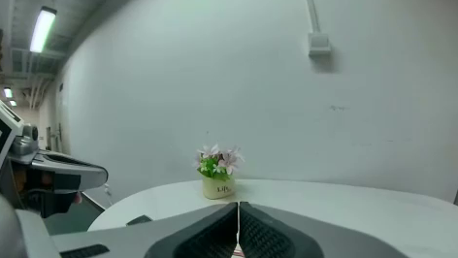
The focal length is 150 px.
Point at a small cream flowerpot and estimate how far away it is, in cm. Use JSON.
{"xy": [217, 189], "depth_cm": 47.8}
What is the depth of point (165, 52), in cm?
73.9
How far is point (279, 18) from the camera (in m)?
0.55
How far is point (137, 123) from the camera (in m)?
0.85
